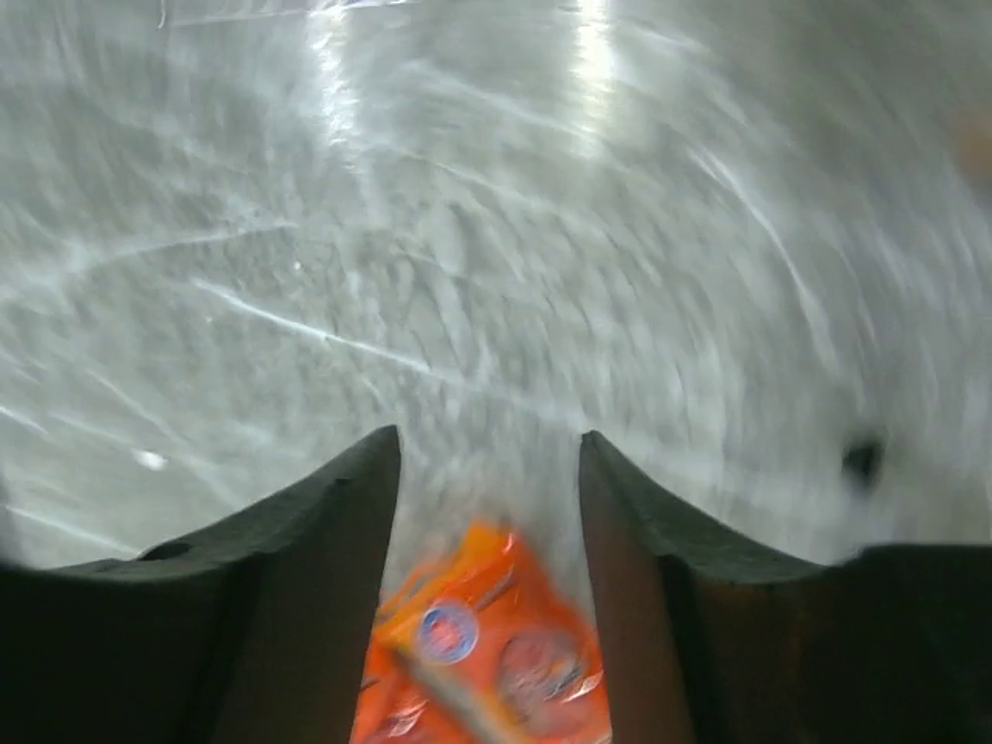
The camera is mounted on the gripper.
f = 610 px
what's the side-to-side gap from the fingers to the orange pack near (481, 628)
0.5 cm to the left
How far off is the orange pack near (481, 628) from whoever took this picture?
24.9 cm
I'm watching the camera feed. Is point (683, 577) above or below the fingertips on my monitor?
below
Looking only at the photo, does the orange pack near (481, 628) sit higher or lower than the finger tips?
lower
